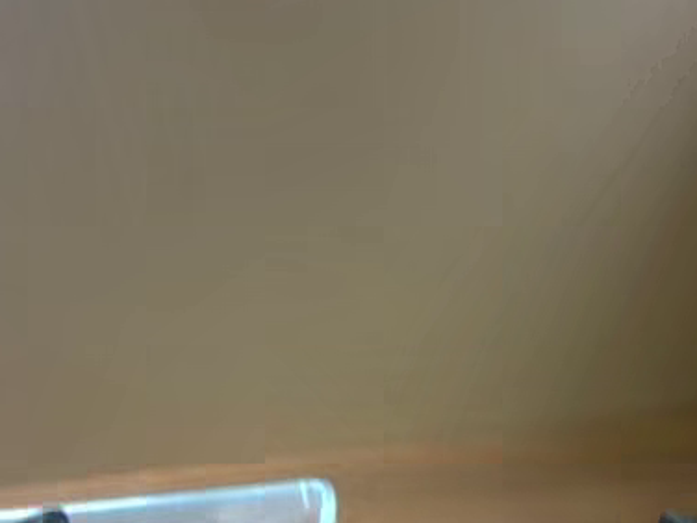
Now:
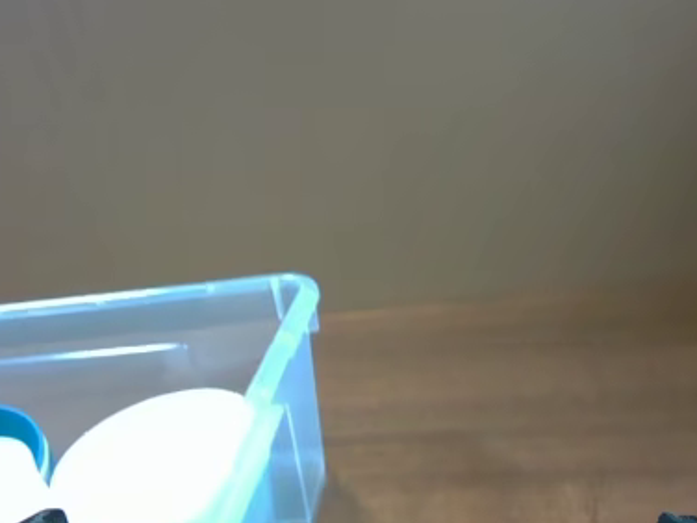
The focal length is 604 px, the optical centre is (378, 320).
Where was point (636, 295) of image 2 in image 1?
[558, 435]
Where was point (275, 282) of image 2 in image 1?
[303, 486]
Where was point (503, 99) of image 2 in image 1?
[454, 300]
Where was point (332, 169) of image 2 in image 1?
[326, 348]
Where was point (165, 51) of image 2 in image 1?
[197, 270]
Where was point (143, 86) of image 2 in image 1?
[179, 293]
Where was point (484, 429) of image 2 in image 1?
out of view
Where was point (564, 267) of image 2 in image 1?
[504, 412]
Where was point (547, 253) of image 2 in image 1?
[491, 402]
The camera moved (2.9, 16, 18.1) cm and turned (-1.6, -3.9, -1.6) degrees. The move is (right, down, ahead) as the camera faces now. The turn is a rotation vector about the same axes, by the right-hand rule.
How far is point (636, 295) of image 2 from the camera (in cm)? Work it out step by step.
Match in image 1: (558, 435)
Lens distortion: small
Without the rotation = (558, 435) rotated by (1.6, 3.9, 1.6) degrees = (600, 426)
Disparity in y = 426 - 295 = 131 px
Pixels from centre = 426 - 320 = 106 px
Depth = (focal length * move down - pixels from centre * move ahead) / disparity = (604 * 16 - 106 * 18.1) / 131 = (9664 - 1918.6) / 131 = 7745.4 / 131 = 59.1 cm
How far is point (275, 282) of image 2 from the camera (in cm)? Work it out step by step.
Match in image 1: (303, 486)
Lens distortion: small
Without the rotation = (303, 486) rotated by (1.6, 3.9, 1.6) degrees = (341, 465)
Disparity in y = 465 - 282 = 183 px
Pixels from centre = 465 - 320 = 145 px
Depth = (focal length * move down - pixels from centre * move ahead) / disparity = (604 * 16 - 145 * 18.1) / 183 = (9664 - 2624.5) / 183 = 7039.5 / 183 = 38.5 cm
